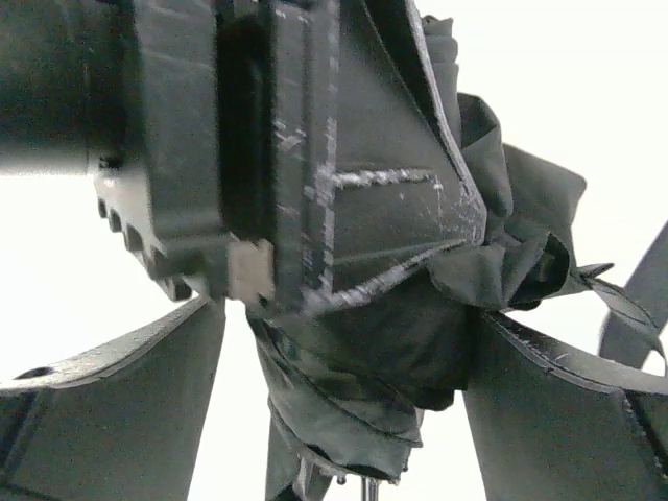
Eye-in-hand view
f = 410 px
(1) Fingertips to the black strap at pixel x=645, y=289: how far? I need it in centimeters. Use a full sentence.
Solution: The black strap at pixel x=645, y=289 lies roughly 15.8 centimeters from the fingertips.
